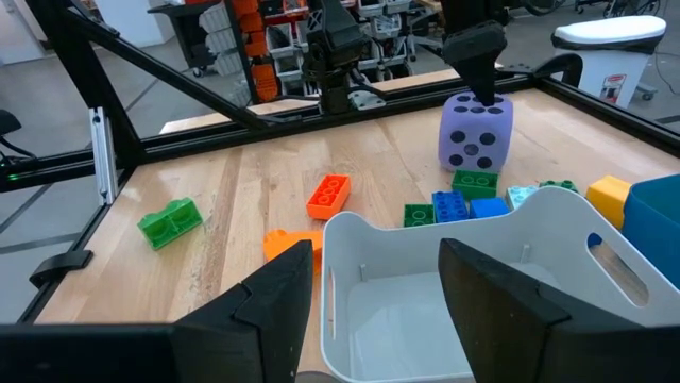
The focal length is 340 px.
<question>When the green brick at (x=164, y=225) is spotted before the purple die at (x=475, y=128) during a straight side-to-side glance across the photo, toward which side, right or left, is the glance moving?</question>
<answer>right</answer>
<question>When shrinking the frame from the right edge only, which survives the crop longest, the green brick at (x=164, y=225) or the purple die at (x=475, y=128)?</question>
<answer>the green brick</answer>
